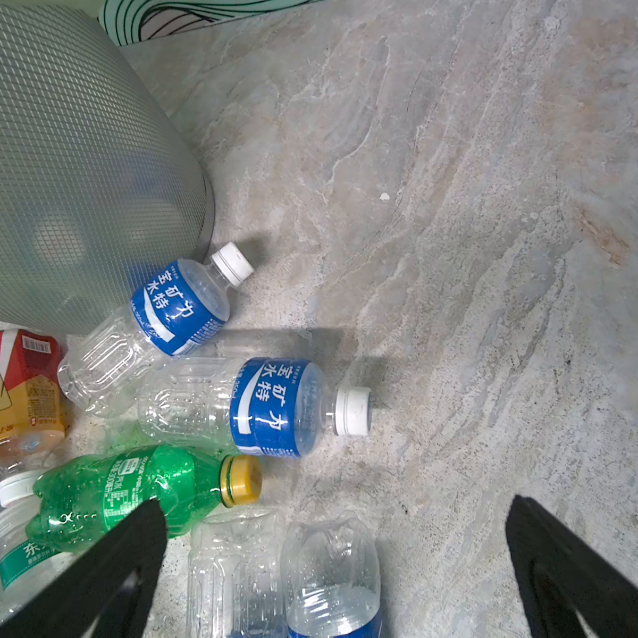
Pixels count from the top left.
The distance from the fingertips to the green bottle at pixel 91,490 is 230 mm.
Compared with the jaws, the white cap at pixel 229,260 is off to the left.
